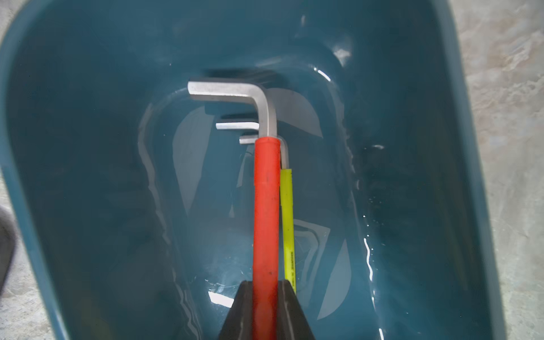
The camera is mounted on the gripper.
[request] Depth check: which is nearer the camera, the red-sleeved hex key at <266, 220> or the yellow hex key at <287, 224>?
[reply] The red-sleeved hex key
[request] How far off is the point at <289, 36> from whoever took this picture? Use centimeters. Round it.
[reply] Approximately 11 cm
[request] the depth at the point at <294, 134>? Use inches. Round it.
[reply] Approximately 5 in
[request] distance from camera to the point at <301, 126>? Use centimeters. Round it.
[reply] Approximately 13 cm
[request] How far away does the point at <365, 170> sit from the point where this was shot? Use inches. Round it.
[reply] Approximately 5 in
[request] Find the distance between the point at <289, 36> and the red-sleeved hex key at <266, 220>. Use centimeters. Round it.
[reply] Approximately 10 cm
